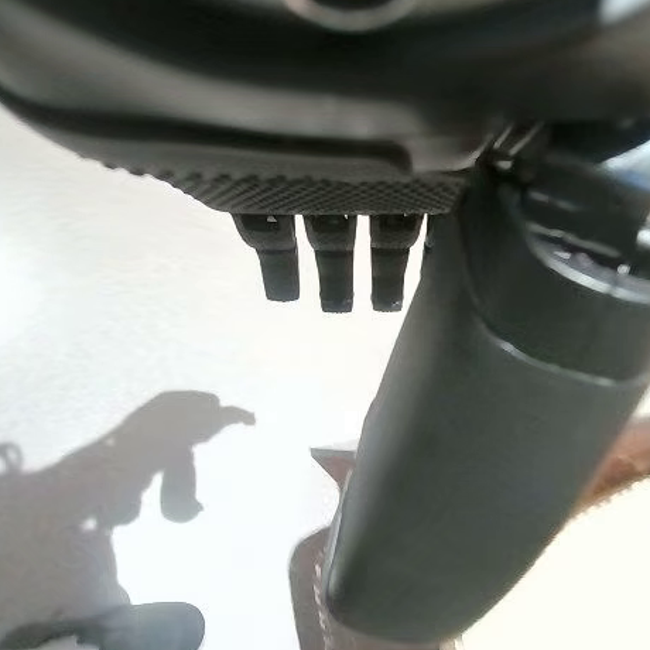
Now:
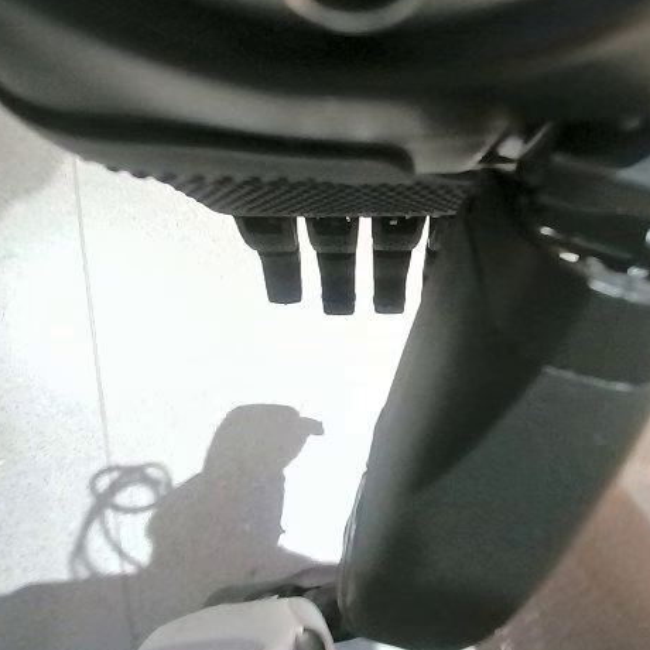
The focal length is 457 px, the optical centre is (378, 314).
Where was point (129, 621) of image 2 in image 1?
out of view
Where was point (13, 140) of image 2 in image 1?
out of view
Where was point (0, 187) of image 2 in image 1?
out of view
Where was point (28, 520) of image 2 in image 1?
out of view
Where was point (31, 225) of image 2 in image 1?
out of view
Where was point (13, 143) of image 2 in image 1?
out of view
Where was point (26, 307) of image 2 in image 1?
out of view
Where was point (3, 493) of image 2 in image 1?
out of view
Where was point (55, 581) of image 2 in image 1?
out of view
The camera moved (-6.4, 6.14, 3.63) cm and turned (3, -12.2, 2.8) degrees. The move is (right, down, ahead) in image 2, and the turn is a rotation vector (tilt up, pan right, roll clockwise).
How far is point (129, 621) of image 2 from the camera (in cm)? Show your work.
Same point in image 1: out of view, so can't triangulate
Depth ≈ 43.8 cm
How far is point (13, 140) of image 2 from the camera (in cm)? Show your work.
Same point in image 1: out of view, so can't triangulate
Depth ≈ 63.9 cm
